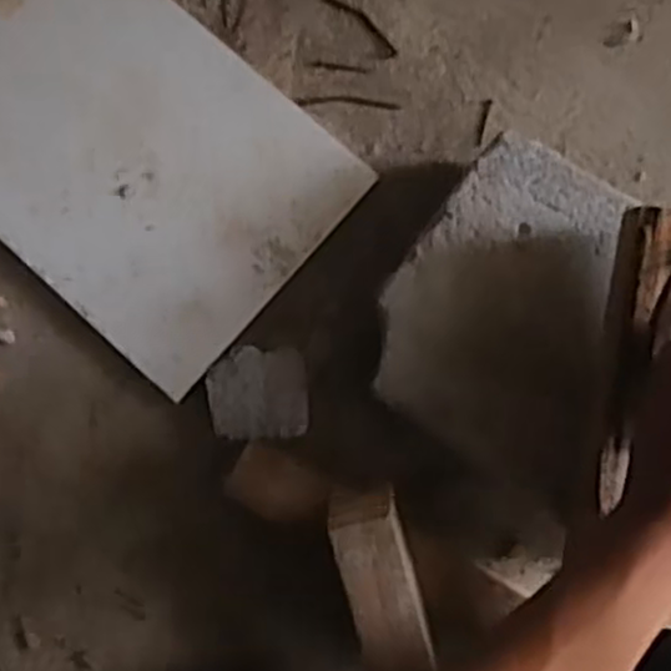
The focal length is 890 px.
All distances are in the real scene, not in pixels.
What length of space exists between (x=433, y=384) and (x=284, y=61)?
27.6 cm

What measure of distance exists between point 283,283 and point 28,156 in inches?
8.53

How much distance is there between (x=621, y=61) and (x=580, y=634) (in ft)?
1.512

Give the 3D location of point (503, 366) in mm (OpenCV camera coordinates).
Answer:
(105, 19, 572)

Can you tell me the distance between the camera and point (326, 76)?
0.668m

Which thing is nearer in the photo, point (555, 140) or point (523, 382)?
point (523, 382)

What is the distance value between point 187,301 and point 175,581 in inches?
7.87

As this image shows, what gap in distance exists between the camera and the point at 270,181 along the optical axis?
64.0 cm

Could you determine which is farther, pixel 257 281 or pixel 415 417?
pixel 257 281

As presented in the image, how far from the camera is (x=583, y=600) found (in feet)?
1.158

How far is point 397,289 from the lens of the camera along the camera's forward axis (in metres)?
0.581

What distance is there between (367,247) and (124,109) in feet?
0.677

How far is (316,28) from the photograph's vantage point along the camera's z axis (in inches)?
26.42

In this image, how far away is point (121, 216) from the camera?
640mm

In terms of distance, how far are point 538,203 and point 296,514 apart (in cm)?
26.0

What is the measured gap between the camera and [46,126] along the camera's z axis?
0.648 meters

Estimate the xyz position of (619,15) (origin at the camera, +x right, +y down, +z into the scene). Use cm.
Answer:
(20.9, -23.7, 66.5)

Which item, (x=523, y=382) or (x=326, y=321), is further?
(x=326, y=321)

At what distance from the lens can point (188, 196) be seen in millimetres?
641

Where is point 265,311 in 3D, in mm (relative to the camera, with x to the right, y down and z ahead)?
(-52, -18, 639)

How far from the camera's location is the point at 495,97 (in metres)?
0.662
